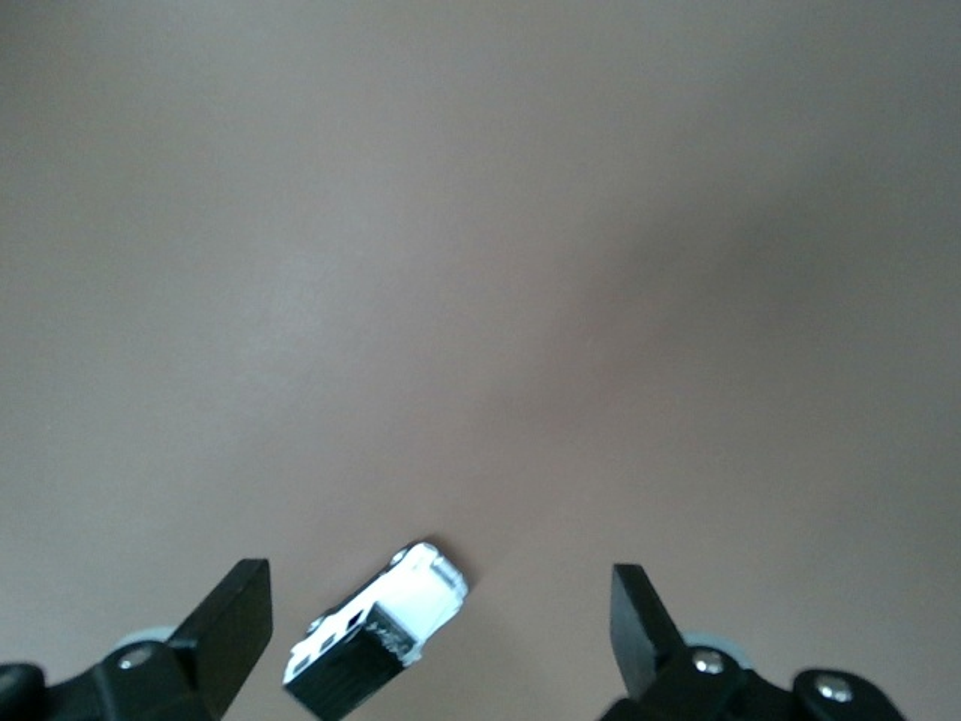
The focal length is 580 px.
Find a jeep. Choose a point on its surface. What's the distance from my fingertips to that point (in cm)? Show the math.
Where the fingertips would meet: pixel (445, 574), depth ≈ 16.4 cm
Jeep: pixel (379, 628), depth ≈ 36.0 cm
Forward = object depth − fingertip depth = 36.0 − 16.4 = 19.6 cm
Right of the fingertips ≈ -5.5 cm
Down from the fingertips ≈ 10.6 cm
Straight-line distance = √(forward² + right² + down²) = √(19.6² + (-5.5)² + 10.6²) = 23.0 cm
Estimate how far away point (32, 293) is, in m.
0.381
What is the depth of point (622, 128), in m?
0.342
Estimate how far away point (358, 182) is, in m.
0.356
